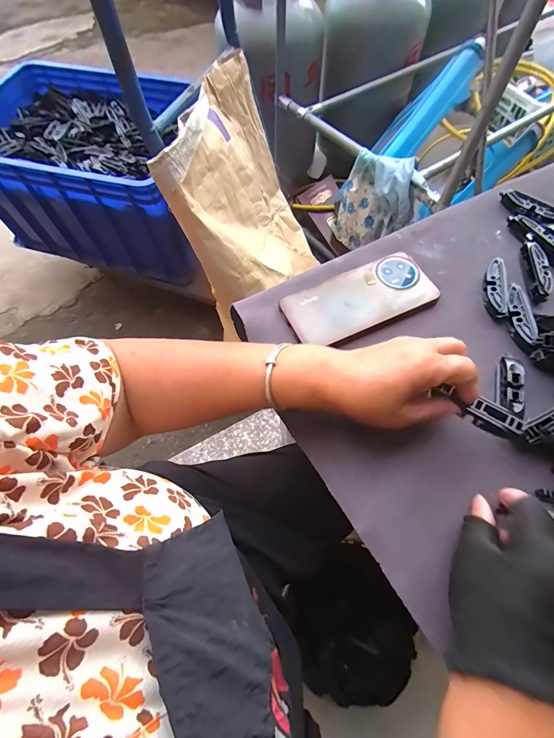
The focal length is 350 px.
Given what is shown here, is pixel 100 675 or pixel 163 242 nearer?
pixel 100 675

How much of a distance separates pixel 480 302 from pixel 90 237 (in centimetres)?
96.7

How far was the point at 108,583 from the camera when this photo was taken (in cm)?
18.0

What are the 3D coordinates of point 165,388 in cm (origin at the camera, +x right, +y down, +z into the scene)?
(-9.5, 1.6, 30.3)

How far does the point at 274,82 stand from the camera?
38.45 inches

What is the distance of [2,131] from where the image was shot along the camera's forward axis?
0.939m

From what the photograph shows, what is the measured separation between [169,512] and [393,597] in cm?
63.0

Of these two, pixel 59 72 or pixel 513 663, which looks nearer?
pixel 513 663

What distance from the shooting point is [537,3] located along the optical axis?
1.623ft

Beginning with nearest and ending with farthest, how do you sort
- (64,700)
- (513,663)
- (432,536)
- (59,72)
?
1. (64,700)
2. (513,663)
3. (432,536)
4. (59,72)

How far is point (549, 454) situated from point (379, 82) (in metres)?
1.169

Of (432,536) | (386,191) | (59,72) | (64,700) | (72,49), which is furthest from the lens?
(72,49)

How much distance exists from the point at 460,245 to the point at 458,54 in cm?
86.8

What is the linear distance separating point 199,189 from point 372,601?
82.0 centimetres

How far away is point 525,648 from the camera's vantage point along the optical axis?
7.96 inches

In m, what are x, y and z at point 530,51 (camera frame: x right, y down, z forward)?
(0.849, -1.065, 1.190)

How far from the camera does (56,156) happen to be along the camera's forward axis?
2.882ft

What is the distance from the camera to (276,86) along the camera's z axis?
983mm

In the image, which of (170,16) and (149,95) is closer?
(149,95)

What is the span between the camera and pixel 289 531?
0.435 meters

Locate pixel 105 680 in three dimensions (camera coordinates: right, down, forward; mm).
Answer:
(-82, 150, 170)

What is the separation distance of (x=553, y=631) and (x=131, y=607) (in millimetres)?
236

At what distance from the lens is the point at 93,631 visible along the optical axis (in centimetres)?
16.9
